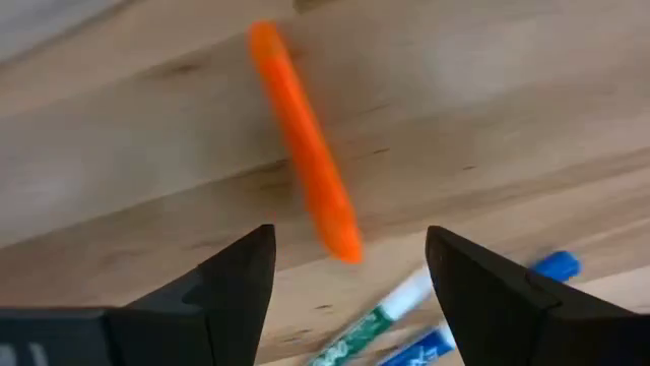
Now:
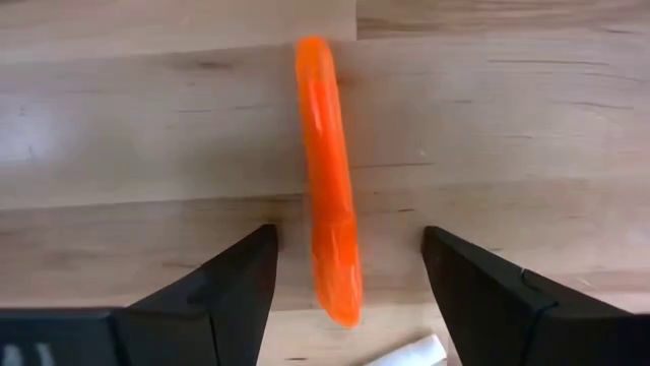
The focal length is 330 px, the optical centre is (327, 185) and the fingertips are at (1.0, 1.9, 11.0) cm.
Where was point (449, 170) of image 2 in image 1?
[404, 108]
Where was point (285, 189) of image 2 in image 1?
[281, 156]
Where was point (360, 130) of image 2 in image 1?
[322, 92]
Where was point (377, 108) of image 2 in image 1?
[331, 69]
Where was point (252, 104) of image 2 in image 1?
[230, 93]
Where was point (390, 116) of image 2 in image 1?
[343, 73]
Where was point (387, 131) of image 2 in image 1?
[344, 87]
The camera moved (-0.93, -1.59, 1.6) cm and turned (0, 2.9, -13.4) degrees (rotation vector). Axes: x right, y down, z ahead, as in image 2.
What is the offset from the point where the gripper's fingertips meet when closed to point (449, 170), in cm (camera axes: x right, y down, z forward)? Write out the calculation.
In image 1: (404, 108)
Lens distortion: small
Without the rotation = (404, 108) rotated by (0, -2.9, 13.4) degrees = (402, 127)
Disparity in x = 402 − 449 = -47 px
Pixels from centre = 402 − 327 = 75 px
Depth = (focal length × move right − pixels from centre × move ahead) ÷ disparity = (330 × (-0.93) − 75 × 1.6) ÷ (-47) = (-306.9 − 120) ÷ (-47) = -426.9 ÷ (-47) = 9.1 cm
Right of the camera = (x − centre x) × depth ÷ focal length = (449 − 327) × 9.1 ÷ 330 = 3.4 cm
Down from the camera = (y − centre y) × depth ÷ focal length = (170 − 185) × 9.1 ÷ 330 = -0.4 cm
From the fingertips = (right, down, depth) − fingertips = (3.4, -0.4, 9.1) − (1.0, 1.9, 11.0) = (2.4, -2.3, -1.9) cm
Would the fingertips close on that exact spot? no
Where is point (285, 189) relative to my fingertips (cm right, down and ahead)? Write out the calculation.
In image 1: (281, 156)
Lens distortion: small
Without the rotation = (281, 156) rotated by (0, -2.9, 13.4) degrees = (272, 144)
Disparity in y = 144 − 189 = -45 px
Pixels from centre = 144 − 185 = -41 px
Depth = (focal length × move down − pixels from centre × move ahead) ÷ disparity = (330 × (-1.59) − (-41) × 1.6) ÷ (-45) = (-524.7 − (-65.6)) ÷ (-45) = -459.1 ÷ (-45) = 10.2 cm
Right of the camera = (x − centre x) × depth ÷ focal length = (285 − 327) × 10.2 ÷ 330 = -1.3 cm
Down from the camera = (y − centre y) × depth ÷ focal length = (189 − 185) × 10.2 ÷ 330 = 0.1 cm
From the fingertips = (right, down, depth) − fingertips = (-1.3, 0.1, 10.2) − (1.0, 1.9, 11.0) = (-2.3, -1.8, -0.8) cm
Would the fingertips close on that exact spot? no
